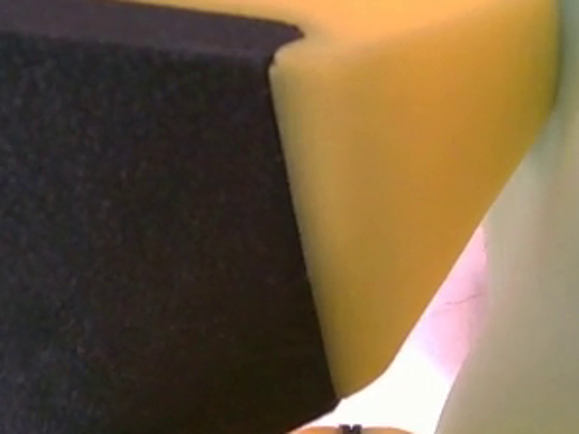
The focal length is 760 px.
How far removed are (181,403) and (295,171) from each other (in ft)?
0.08

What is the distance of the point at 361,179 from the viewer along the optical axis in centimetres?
5.3

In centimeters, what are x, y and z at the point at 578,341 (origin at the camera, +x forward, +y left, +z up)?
(8.0, -3.1, -1.3)

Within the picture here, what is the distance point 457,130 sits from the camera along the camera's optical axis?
0.06 meters

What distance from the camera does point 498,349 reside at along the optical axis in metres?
0.09

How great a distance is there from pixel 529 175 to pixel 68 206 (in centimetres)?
5.1

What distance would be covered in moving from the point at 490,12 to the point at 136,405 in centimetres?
4.2

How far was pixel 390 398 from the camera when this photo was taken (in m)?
0.12

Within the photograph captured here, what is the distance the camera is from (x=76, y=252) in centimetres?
5.1

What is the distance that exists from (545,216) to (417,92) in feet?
0.11

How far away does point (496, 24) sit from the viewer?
0.06m

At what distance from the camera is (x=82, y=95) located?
0.04 metres

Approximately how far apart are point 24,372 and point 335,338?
2.3 cm

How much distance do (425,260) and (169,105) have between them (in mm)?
28

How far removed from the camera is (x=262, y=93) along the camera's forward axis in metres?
0.05

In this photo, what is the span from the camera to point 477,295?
97mm

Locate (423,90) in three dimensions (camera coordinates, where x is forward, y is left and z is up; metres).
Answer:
(0.054, -0.010, 0.009)

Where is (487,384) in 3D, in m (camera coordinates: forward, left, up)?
(0.094, -0.025, -0.021)
